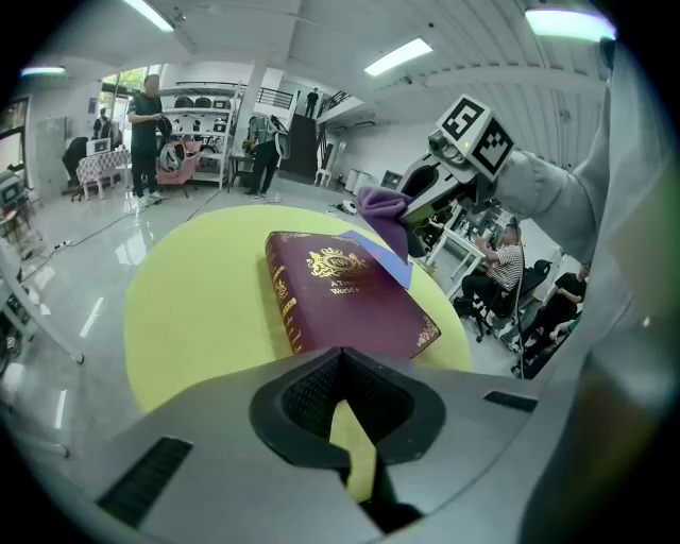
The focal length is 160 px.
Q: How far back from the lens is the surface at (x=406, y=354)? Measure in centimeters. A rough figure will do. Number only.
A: 14
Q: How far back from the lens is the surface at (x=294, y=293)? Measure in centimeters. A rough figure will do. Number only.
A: 15
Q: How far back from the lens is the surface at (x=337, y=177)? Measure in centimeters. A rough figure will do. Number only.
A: 554
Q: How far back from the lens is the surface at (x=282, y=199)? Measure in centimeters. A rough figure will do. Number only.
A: 310
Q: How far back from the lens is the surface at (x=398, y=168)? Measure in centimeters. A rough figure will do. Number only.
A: 391
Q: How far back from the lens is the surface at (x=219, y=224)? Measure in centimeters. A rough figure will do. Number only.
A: 27
